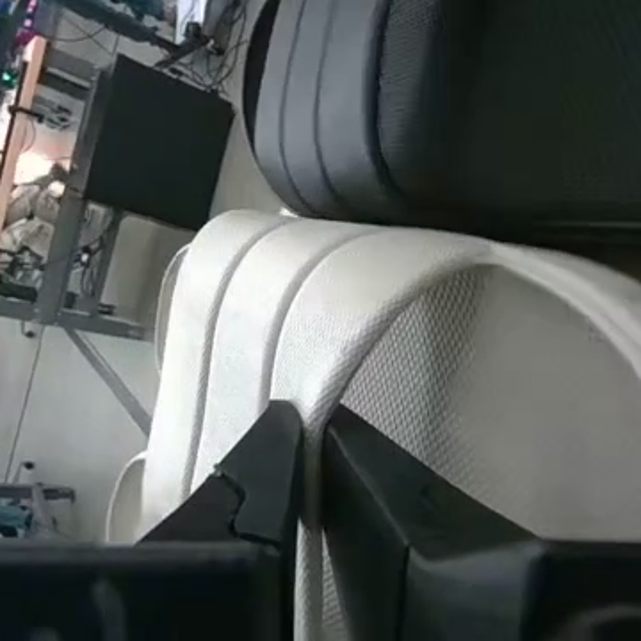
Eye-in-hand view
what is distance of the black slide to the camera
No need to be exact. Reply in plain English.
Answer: The camera is separated from the black slide by 11cm.
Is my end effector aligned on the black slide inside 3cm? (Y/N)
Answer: N
